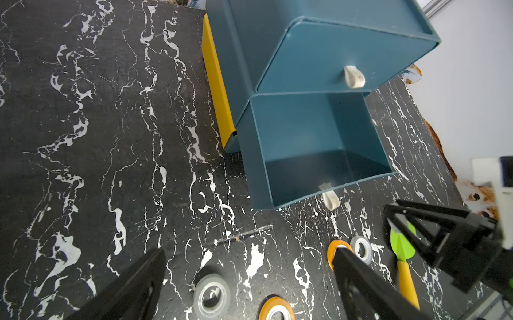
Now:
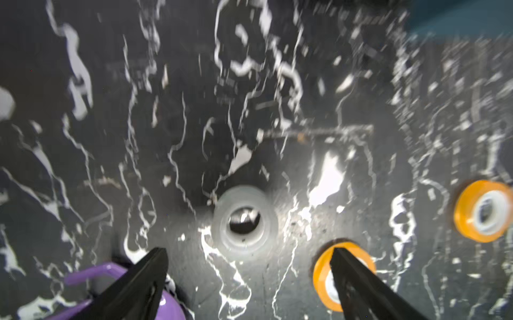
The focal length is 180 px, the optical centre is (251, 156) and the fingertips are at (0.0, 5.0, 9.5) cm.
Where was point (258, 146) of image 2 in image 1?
[215, 248]
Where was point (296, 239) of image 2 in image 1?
[244, 302]
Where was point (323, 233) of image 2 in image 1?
[259, 294]
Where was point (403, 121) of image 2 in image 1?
[287, 217]
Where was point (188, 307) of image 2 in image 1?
out of view
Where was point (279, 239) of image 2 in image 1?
[234, 303]
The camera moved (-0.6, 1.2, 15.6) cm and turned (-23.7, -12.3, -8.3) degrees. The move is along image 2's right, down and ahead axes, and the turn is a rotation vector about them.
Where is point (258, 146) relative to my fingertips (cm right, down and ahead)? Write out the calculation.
Match in image 1: (215, 248)
Lens distortion: small, but non-square pixels can throw off triangulation
Depth ≈ 13.6 cm
Right of the camera = (x - centre x) * depth / focal length = (258 - 251) * 13.6 / 180 = 0.5 cm
Down from the camera = (y - centre y) * depth / focal length = (146 - 156) * 13.6 / 180 = -0.8 cm
From the fingertips = (right, down, depth) - fingertips = (0.5, -0.8, 13.6) - (0.0, 5.0, 9.5) = (0.5, -5.8, 4.1) cm
Between the fingers? no
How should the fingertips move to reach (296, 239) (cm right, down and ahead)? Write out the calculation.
Match in image 1: (244, 302)
Lens distortion: small, but non-square pixels can throw off triangulation
Depth ≈ 14.8 cm
Right of the camera ≈ 3.7 cm
Down from the camera ≈ 6.5 cm
From the fingertips = (right, down, depth) - fingertips = (3.7, 6.5, 14.8) - (0.0, 5.0, 9.5) = (3.7, 1.5, 5.3) cm
Between the fingers? no
